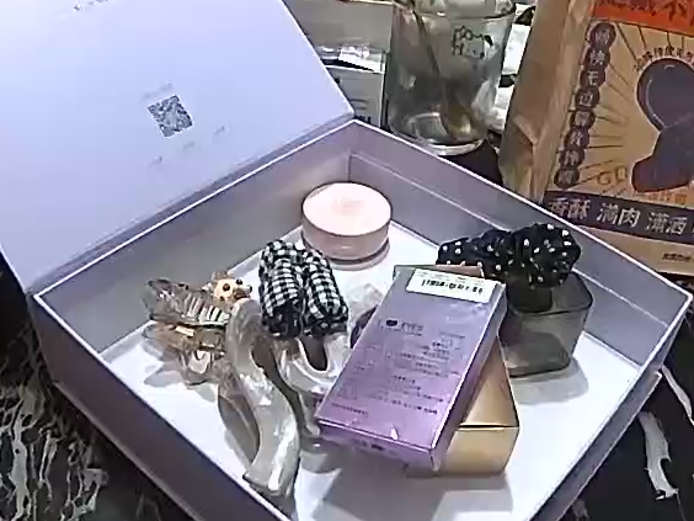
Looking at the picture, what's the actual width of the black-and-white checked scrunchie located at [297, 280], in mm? ~36 mm
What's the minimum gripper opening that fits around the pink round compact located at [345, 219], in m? ~0.049 m
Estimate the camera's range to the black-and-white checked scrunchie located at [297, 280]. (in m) ~0.340 m
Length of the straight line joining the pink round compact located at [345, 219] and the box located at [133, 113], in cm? ~13.1 cm
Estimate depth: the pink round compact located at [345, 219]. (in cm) ~41.7 cm
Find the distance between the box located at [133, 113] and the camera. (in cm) ~36.4 cm
